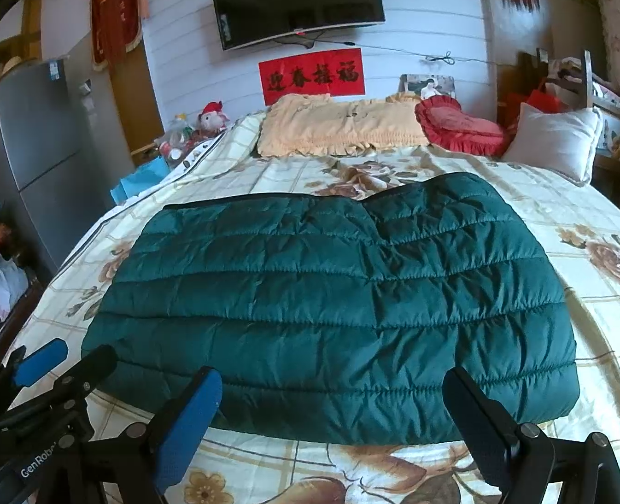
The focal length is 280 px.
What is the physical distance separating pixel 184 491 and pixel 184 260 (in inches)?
7.94

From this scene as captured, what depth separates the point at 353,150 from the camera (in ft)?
3.300

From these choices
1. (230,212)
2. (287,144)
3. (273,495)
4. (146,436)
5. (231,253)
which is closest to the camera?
(146,436)

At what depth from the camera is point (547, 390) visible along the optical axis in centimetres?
12.1

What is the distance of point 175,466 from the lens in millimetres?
58

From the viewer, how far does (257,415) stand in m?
0.158

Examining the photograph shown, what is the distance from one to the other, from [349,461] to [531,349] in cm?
15.1

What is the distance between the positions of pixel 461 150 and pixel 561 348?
0.942 m

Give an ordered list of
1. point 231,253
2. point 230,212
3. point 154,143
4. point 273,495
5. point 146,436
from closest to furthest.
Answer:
point 146,436
point 273,495
point 231,253
point 230,212
point 154,143

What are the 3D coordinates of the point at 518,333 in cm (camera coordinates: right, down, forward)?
(13.8, 4.9, 14.5)

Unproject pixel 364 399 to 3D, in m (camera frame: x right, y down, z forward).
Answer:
(0.032, 0.086, 0.148)

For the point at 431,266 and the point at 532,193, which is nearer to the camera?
the point at 431,266

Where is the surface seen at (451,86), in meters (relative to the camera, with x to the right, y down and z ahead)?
(0.631, -0.805, 1.050)

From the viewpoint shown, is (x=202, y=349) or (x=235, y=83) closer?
(x=202, y=349)

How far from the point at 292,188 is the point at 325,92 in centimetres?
88.6

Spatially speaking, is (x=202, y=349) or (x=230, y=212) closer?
(x=202, y=349)

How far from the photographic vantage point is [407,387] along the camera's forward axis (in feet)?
0.483

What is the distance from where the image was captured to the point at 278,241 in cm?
23.2

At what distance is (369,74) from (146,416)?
1.426m

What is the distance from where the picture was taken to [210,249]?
0.241 m

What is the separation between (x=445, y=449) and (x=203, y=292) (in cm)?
22.0

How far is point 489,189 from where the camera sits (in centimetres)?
25.9

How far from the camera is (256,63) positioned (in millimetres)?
1179
